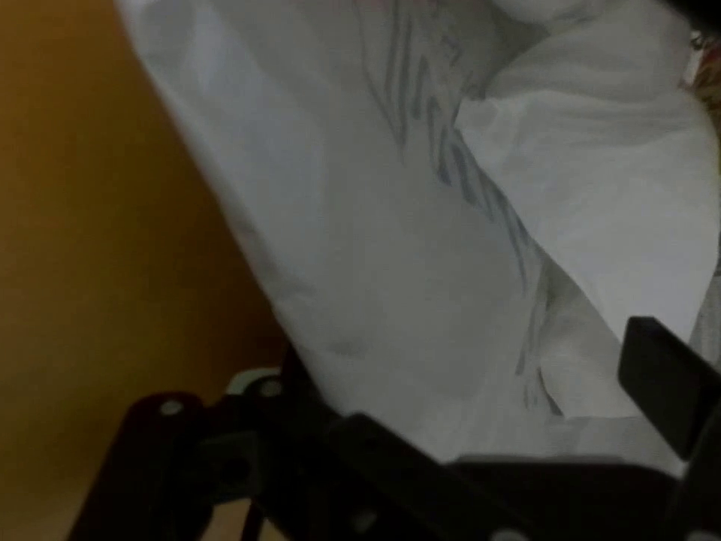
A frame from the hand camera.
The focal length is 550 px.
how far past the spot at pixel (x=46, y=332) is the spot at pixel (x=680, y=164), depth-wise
Around 4.1 inches

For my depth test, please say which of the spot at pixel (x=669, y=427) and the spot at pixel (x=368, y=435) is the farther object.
The spot at pixel (x=669, y=427)

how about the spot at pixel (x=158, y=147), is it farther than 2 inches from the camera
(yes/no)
Yes

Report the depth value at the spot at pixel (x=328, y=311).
Around 6.1 inches

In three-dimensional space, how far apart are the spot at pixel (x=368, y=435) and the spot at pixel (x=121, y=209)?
Around 2.8 inches

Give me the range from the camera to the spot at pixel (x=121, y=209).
Around 4.7 inches

